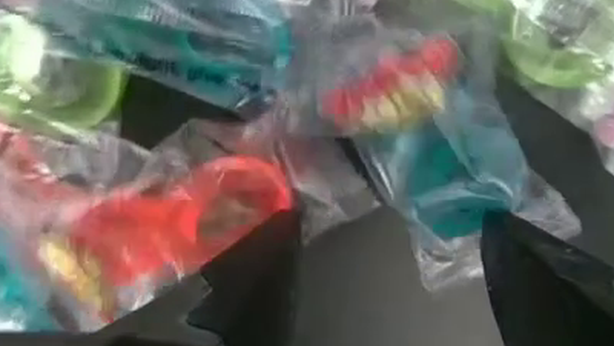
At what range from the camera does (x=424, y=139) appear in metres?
0.10

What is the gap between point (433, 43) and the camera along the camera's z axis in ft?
0.30

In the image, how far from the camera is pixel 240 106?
103 millimetres

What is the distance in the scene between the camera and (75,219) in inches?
4.12

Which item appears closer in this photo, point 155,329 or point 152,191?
point 155,329

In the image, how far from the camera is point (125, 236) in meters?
0.10

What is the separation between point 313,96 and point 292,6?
0.02m

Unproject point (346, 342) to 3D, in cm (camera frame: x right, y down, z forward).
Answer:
(1.0, 4.2, 12.6)

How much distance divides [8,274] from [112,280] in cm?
2.1

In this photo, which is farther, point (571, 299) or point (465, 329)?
point (465, 329)

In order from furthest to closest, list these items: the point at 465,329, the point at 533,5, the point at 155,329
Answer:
the point at 465,329
the point at 533,5
the point at 155,329

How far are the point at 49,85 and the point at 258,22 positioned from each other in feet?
0.14

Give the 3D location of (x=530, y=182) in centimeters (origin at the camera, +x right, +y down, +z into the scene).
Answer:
(4.6, 0.2, 10.0)

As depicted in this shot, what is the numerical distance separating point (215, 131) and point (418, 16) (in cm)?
4.7

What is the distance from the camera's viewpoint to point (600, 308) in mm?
63

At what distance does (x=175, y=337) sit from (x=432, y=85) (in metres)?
0.06

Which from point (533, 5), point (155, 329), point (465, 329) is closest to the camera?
point (155, 329)

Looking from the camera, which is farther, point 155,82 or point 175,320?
point 155,82

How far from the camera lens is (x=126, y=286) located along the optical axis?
10.5 centimetres

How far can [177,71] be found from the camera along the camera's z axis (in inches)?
3.90

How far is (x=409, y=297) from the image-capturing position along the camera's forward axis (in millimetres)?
121

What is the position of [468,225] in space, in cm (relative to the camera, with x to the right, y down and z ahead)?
(3.3, 1.1, 10.1)
